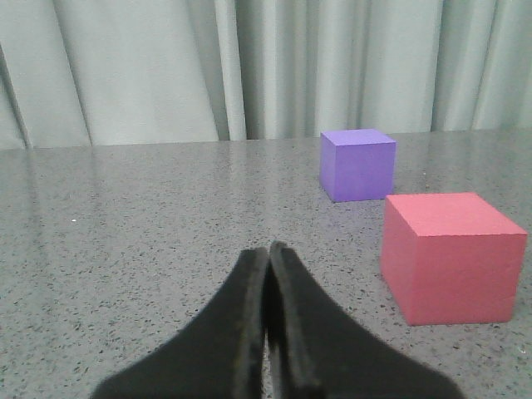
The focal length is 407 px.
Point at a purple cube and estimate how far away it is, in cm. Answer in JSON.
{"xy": [357, 163], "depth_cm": 40.0}
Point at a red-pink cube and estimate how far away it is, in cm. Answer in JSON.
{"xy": [448, 255], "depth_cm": 22.4}
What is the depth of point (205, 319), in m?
0.079
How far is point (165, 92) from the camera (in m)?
0.626
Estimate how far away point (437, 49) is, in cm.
63.5
